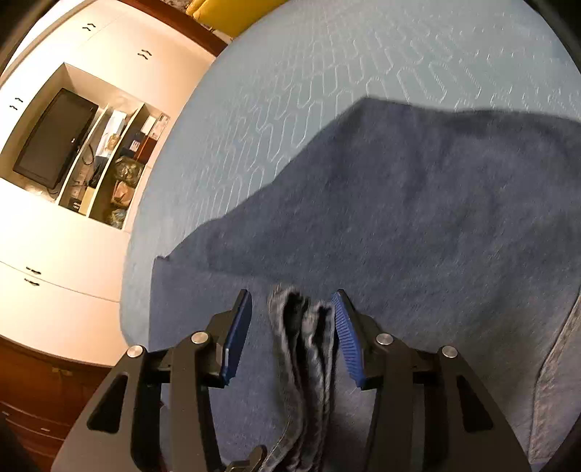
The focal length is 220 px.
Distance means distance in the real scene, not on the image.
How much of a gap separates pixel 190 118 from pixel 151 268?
52.7cm

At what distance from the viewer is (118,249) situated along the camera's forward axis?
121.5 cm

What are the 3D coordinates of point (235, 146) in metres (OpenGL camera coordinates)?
(-0.084, 0.142, -0.307)

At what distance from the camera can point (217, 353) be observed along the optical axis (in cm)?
6.8

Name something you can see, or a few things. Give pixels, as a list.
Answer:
- jeans (417, 217)
- brown dresser (36, 381)
- black TV (54, 138)

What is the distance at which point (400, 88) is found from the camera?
157 millimetres

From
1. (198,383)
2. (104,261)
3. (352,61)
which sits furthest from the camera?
(104,261)

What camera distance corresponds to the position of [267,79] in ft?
1.103

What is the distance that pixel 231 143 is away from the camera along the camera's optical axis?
1.053ft

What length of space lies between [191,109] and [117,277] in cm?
121.5

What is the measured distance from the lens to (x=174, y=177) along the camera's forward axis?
1.524 ft

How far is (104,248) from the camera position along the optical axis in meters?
1.128

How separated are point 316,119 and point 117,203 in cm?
166.1

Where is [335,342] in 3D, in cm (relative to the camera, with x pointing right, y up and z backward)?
(2.6, -5.9, -12.3)

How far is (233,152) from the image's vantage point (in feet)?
0.996

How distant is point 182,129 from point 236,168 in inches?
21.48

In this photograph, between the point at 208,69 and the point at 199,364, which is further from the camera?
the point at 208,69

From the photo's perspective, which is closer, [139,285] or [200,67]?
[139,285]
